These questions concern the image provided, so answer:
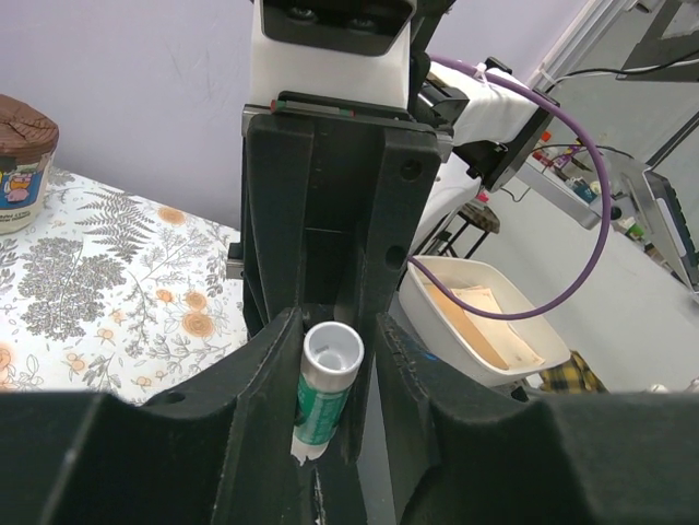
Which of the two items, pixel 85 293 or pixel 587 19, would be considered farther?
pixel 587 19

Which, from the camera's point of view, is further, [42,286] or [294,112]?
[42,286]

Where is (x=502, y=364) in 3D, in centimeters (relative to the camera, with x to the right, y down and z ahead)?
(30.9, 18.7, 81.4)

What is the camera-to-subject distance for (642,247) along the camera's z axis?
7.221 ft

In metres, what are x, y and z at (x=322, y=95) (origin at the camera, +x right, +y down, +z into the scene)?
(-0.007, -0.062, 0.156)

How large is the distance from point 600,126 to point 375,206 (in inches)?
130.83

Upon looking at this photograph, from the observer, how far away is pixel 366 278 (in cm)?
15.9

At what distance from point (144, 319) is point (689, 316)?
230.7 centimetres

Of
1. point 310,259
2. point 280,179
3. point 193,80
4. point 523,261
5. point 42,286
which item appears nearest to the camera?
point 280,179

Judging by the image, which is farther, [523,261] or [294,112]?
[523,261]

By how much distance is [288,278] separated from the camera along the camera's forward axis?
0.15 meters

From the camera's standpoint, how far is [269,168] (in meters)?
0.14

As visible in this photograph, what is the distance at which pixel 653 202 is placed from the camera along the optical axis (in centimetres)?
55.3

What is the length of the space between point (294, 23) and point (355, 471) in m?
0.47

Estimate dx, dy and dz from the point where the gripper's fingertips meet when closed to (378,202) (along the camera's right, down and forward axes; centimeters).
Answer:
(1.5, -4.0, 0.3)

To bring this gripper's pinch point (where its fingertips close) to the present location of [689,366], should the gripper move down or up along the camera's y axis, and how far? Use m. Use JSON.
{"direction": "down", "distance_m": 0.433}

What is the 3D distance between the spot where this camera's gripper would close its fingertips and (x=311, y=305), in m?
0.06

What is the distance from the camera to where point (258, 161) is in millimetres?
141

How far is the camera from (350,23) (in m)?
0.13

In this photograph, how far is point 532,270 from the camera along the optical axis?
8.489 feet

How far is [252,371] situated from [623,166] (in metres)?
0.75

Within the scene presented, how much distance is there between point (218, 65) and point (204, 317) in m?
0.35

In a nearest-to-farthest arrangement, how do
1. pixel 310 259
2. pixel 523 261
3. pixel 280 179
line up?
pixel 280 179
pixel 310 259
pixel 523 261

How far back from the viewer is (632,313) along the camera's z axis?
6.912 ft

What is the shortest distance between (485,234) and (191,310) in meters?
1.93

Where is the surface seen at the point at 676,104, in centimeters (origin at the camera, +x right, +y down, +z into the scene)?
(198.8, -95.8, 250.8)

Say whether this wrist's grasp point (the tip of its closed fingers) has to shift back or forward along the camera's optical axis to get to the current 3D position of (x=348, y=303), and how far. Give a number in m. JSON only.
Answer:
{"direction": "forward", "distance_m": 0.022}
